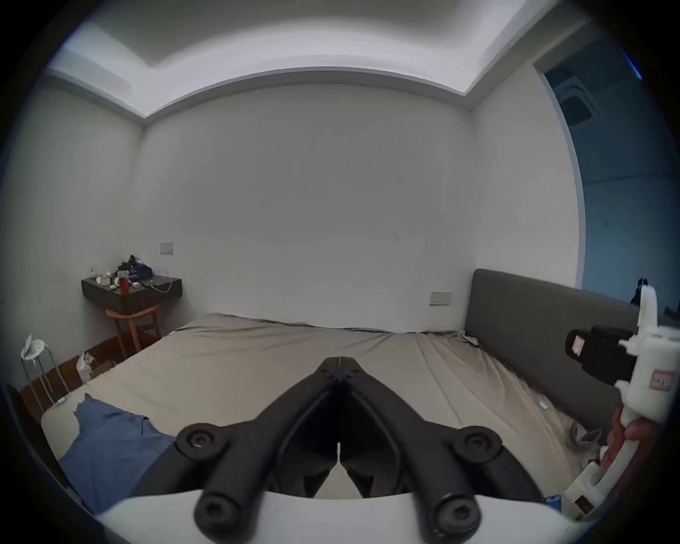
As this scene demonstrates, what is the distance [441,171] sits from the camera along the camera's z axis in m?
1.22

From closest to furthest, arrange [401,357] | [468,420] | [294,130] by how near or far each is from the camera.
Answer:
[468,420] → [401,357] → [294,130]

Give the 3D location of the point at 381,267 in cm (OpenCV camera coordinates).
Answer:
(27.2, -3.3, 131.0)

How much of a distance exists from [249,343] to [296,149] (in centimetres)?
127.3

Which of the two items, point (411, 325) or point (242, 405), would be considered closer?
point (242, 405)

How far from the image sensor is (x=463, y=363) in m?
0.91

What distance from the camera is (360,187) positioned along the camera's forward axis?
4.074 ft

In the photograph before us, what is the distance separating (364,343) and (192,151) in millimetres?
1993

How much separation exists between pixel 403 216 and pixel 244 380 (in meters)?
1.29

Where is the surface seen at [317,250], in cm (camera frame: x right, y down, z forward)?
(-14.6, -14.5, 129.2)

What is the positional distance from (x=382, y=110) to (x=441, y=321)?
164.8 cm

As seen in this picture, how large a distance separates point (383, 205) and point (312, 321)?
91.6 cm

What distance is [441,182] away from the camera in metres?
1.24

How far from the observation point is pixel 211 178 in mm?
1214

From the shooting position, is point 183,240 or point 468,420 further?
point 183,240

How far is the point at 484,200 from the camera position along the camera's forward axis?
48.23 inches

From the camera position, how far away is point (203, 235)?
49.95 inches

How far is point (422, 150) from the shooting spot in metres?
1.20

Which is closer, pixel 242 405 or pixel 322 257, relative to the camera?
pixel 242 405

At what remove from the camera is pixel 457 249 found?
1296 mm

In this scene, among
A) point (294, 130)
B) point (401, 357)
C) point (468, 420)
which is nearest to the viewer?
point (468, 420)

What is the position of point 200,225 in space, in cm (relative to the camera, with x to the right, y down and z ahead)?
(-105.1, -35.4, 125.9)

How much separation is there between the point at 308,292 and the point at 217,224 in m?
0.83
